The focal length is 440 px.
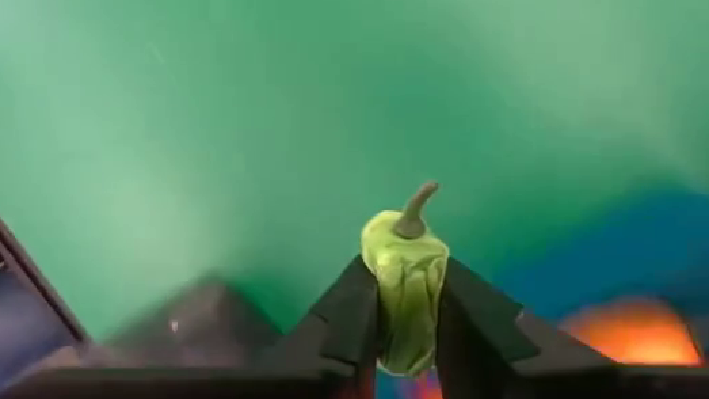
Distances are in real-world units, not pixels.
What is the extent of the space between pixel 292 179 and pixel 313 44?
65 millimetres

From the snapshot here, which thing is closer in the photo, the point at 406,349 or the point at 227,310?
the point at 406,349

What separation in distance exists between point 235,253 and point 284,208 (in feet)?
0.132

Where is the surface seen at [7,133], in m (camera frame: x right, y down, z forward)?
(-0.198, -0.038, 0.248)

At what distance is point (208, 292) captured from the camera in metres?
0.240

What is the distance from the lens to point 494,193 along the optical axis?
196 millimetres

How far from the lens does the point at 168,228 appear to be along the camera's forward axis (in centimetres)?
24.2

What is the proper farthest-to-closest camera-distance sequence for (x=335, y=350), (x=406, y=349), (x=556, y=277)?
(x=556, y=277) > (x=406, y=349) > (x=335, y=350)

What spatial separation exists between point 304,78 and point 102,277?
0.176m

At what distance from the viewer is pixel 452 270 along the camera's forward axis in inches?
3.55

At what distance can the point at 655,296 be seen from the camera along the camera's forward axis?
0.192 m

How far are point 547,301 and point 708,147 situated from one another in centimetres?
9.2

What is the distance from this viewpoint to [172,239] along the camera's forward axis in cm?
24.3

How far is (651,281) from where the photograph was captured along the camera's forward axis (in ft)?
0.626

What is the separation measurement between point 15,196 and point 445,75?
25.7 centimetres

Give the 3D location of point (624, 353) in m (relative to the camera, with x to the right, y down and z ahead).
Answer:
(0.109, 0.062, 0.173)

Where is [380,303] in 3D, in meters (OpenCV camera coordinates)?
(0.005, 0.020, 0.085)

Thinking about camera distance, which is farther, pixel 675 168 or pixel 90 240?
pixel 90 240

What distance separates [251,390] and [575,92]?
0.602ft

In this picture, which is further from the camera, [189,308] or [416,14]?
[189,308]

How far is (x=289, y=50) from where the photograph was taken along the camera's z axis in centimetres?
19.9

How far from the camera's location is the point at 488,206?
7.81 inches

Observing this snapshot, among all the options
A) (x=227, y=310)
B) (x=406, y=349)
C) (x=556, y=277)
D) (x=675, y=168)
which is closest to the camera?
(x=406, y=349)
